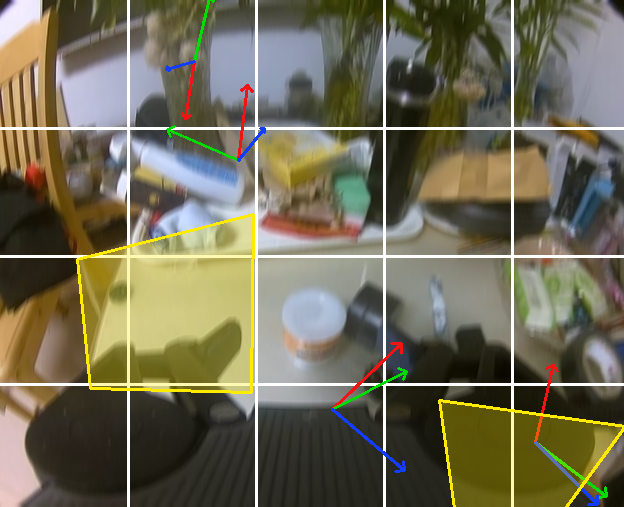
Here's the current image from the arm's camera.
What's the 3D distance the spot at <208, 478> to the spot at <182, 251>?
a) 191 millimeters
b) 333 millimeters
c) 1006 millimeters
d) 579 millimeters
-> b
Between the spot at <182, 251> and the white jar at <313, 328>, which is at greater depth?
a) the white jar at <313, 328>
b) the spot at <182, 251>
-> b
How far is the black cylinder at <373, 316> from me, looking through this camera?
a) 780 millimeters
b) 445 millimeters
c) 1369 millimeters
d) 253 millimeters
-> d
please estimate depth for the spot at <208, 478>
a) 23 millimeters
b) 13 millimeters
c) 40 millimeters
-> c
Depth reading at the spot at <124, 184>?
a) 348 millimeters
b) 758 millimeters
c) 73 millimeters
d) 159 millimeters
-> a
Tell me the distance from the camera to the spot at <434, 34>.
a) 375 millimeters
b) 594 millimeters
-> a
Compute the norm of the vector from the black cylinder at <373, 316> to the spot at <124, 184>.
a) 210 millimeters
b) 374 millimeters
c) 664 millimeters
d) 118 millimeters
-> b
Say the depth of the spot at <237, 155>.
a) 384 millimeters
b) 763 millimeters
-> a
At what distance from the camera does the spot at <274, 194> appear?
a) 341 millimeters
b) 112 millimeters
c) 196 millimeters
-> a
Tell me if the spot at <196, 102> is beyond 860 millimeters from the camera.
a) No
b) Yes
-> a
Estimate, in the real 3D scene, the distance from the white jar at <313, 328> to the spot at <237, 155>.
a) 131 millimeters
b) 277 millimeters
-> b
